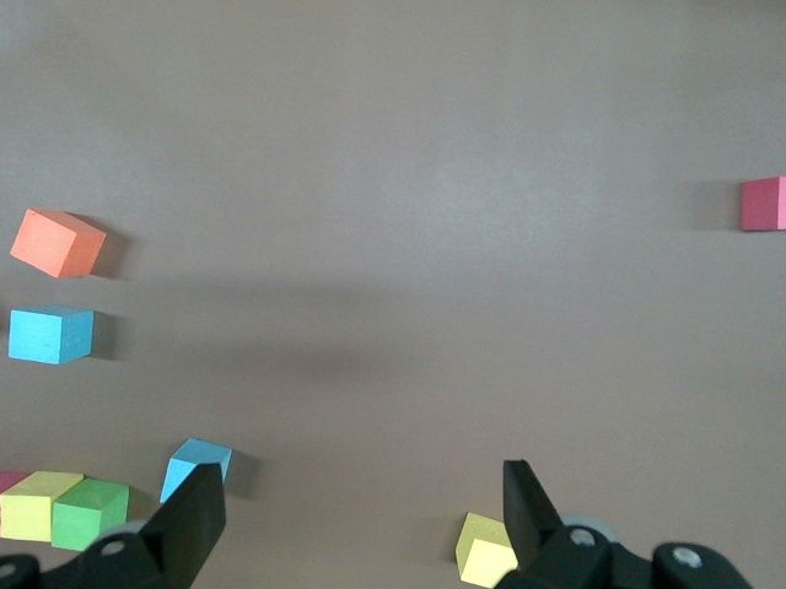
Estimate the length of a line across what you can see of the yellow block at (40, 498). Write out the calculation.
Physical size ≈ 8.3 cm
Opposite edges: (38, 540), (42, 472)
Size in the image = √((42 − 38)² + (540 − 472)²) = 68 px
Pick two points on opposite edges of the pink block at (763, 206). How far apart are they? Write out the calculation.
Physical size ≈ 5.9 cm
Opposite edges: (763, 179), (763, 230)
Size in the image = 230 − 179 = 51 px
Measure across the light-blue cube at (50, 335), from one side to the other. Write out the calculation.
Physical size ≈ 7.1 cm
Opposite edges: (49, 363), (52, 306)
Size in the image = √((52 − 49)² + (363 − 306)²) = 57 px
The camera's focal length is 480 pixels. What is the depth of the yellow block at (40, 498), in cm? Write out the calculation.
Depth = focal length × physical size ÷ size in the image = 480 × 8.3 ÷ 68 = 58.6 cm
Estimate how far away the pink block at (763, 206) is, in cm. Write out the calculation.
Depth = focal length × physical size ÷ size in the image = 480 × 5.9 ÷ 51 = 55.5 cm
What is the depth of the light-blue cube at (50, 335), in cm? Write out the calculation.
Depth = focal length × physical size ÷ size in the image = 480 × 7.1 ÷ 57 = 59.8 cm
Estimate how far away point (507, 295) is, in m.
0.605
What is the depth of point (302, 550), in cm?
65.1
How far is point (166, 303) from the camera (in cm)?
61.4
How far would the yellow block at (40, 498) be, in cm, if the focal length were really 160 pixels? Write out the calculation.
Depth = focal length × physical size ÷ size in the image = 160 × 8.3 ÷ 68 = 19.5 cm
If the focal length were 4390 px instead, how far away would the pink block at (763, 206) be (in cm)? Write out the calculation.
Depth = focal length × physical size ÷ size in the image = 4390 × 5.9 ÷ 51 = 507.9 cm
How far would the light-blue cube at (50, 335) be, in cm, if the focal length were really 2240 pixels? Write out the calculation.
Depth = focal length × physical size ÷ size in the image = 2240 × 7.1 ÷ 57 = 279.0 cm
